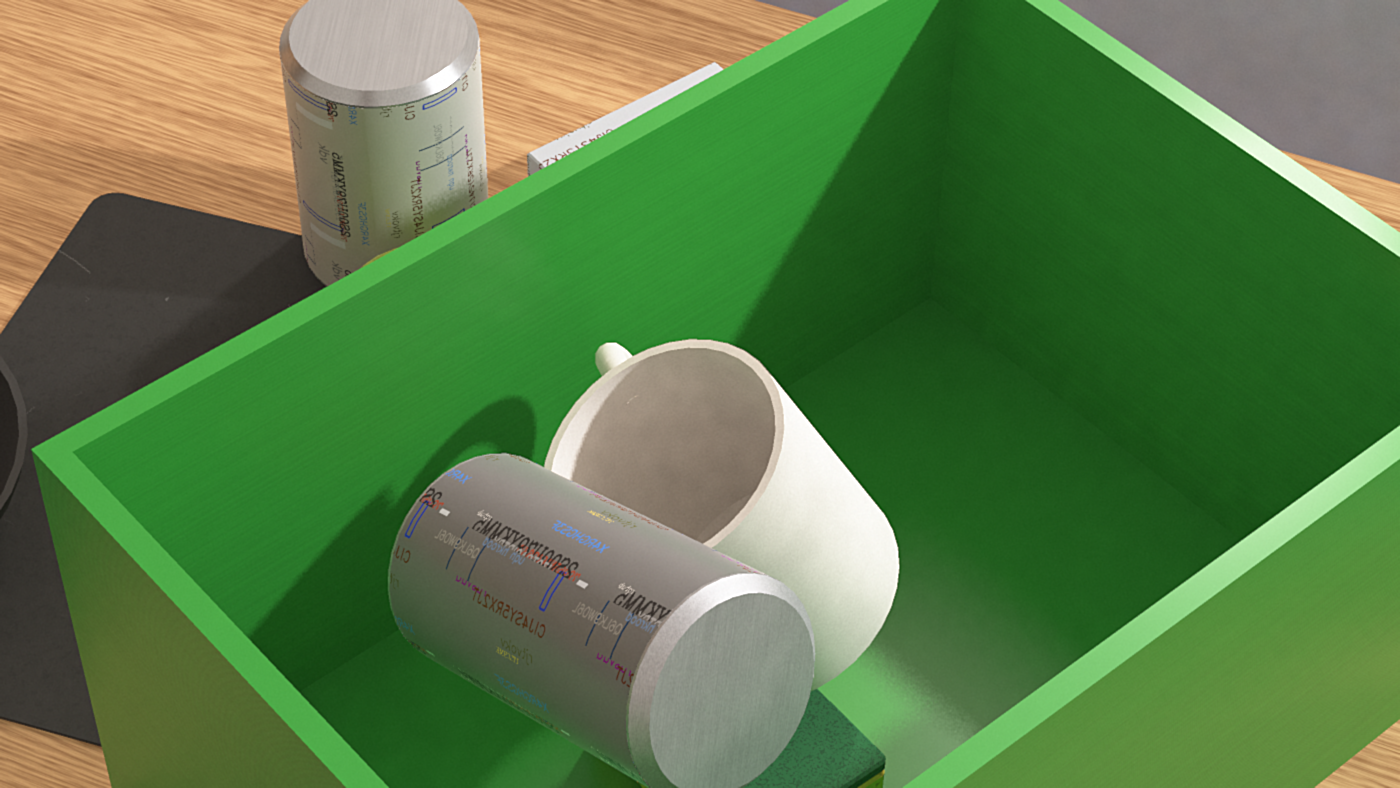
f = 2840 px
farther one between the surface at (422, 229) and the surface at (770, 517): surface at (422, 229)
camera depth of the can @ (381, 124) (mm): 1036
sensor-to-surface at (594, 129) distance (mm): 1137
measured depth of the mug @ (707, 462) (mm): 946
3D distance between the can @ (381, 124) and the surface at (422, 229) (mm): 56
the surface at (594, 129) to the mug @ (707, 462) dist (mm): 235
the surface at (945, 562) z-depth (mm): 1021
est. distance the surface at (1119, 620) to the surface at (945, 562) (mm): 65
